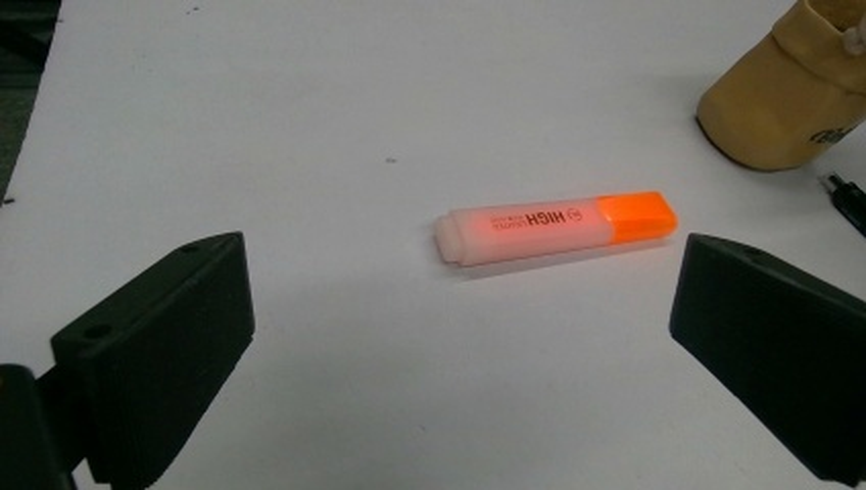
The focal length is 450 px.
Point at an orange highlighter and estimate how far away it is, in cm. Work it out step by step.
Pixel: (556, 225)
Opposite edges: (553, 202), (558, 251)
Size in the image = √((558 - 553)² + (251 - 202)²) = 49 px
Physical size ≈ 2.3 cm
Depth = focal length × physical size / size in the image = 450 × 2.3 / 49 = 21.1 cm
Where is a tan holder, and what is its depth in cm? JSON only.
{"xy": [781, 96], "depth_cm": 24.0}
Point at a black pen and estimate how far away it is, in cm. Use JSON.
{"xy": [846, 201], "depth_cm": 26.1}
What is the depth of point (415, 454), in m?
0.15
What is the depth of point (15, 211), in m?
0.17
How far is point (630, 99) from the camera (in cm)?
29.0
